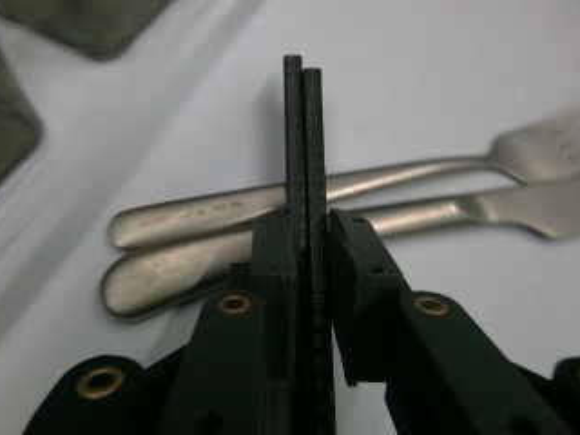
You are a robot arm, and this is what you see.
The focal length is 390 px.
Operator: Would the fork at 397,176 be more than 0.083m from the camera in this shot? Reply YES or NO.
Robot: YES
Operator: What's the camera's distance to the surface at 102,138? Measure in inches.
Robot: approx. 5.0in
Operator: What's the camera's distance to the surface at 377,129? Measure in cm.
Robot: approx. 14.6cm
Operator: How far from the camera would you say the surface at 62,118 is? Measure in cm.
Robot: approx. 12.9cm
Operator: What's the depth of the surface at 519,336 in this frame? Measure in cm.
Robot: approx. 11.7cm
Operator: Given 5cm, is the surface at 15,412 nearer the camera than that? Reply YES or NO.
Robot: NO
